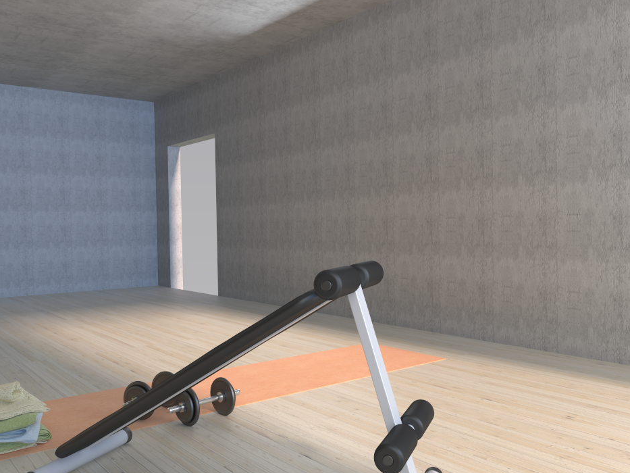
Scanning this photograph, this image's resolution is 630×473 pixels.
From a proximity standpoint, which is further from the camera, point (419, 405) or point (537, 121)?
point (537, 121)

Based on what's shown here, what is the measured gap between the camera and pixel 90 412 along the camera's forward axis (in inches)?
112

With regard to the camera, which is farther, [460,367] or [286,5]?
[286,5]

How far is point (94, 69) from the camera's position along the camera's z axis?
23.6ft

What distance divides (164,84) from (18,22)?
2520mm

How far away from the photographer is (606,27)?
3632 millimetres

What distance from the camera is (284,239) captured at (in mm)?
6418

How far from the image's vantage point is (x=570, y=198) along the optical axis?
3.84m

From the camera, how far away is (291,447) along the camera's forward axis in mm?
2340

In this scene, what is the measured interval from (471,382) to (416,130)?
7.66 ft

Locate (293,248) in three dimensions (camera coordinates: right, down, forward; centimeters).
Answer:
(-23, 12, 629)

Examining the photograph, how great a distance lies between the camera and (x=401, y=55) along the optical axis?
500 cm

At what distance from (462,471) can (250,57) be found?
5.58m

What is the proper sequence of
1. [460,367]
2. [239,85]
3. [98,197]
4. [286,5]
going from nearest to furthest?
[460,367], [286,5], [239,85], [98,197]

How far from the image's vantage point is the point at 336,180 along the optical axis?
18.7ft

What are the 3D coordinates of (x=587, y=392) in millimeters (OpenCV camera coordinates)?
(1378, 792, 3008)

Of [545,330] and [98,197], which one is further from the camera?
[98,197]

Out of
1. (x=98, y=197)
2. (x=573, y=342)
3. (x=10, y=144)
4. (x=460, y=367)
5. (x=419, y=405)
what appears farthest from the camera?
(x=98, y=197)

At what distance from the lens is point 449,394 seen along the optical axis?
3.02 meters

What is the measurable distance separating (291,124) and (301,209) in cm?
90

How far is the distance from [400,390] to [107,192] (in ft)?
21.9

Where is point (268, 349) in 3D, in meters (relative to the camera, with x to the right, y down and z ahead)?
(-0.33, 0.80, 4.24)

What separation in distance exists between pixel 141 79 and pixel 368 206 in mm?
3948
